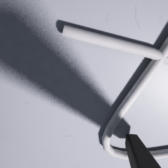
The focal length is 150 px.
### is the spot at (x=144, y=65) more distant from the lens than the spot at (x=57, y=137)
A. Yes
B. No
B. No

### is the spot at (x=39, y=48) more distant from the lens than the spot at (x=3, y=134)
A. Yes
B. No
B. No

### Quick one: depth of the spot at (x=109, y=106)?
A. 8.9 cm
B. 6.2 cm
A. 8.9 cm

